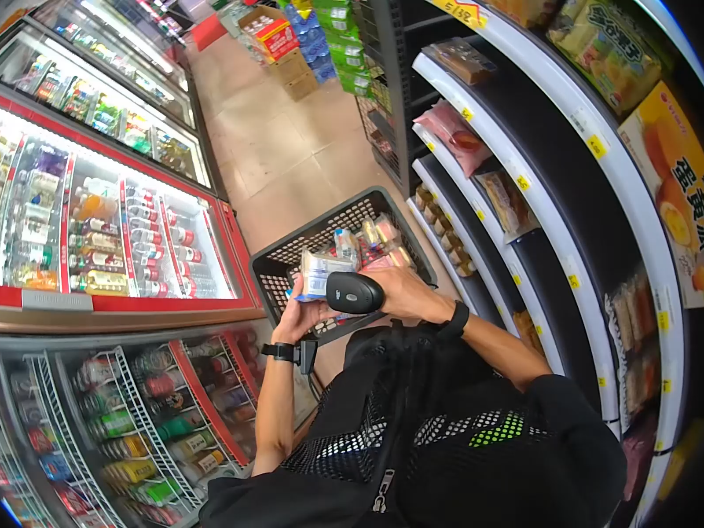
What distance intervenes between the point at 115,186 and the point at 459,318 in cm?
130.5

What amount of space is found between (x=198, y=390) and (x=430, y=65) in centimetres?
112.2

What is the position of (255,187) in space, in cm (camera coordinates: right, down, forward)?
(-66.4, -52.8, 172.7)

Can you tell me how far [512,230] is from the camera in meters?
0.57

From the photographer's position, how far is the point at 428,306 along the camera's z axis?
0.38 m

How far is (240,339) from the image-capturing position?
4.169ft

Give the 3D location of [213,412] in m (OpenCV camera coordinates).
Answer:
(-0.463, 0.514, 0.733)

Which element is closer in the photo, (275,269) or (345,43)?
(345,43)

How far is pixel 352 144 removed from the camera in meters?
1.66

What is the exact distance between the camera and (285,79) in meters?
1.50

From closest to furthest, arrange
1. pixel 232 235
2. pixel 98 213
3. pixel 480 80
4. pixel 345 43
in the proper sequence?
pixel 480 80 → pixel 345 43 → pixel 98 213 → pixel 232 235

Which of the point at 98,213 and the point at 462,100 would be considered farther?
the point at 98,213

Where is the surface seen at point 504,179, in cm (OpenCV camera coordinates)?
(38.2, -20.4, 56.9)

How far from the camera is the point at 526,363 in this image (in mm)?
318

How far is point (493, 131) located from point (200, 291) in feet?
4.55

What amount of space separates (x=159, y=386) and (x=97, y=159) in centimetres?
113.9

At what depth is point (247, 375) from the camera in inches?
40.97

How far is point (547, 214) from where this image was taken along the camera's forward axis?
370 millimetres

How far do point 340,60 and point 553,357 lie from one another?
0.97 metres

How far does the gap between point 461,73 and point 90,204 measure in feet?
4.41

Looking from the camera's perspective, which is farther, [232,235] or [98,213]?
[232,235]

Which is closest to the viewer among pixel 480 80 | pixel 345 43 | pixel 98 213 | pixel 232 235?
pixel 480 80

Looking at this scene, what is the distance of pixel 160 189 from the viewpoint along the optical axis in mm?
1074
